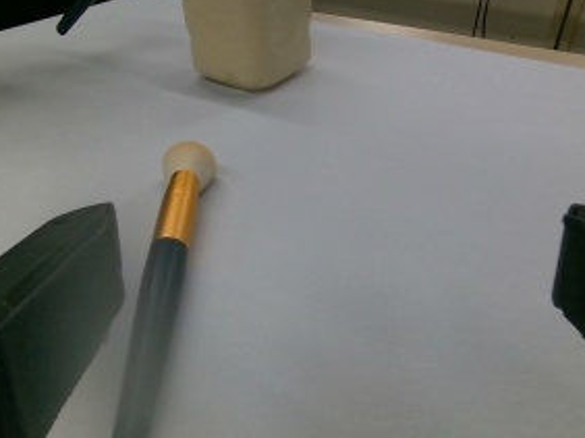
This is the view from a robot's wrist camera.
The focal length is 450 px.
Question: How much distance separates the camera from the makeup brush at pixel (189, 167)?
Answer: About 23.5 cm.

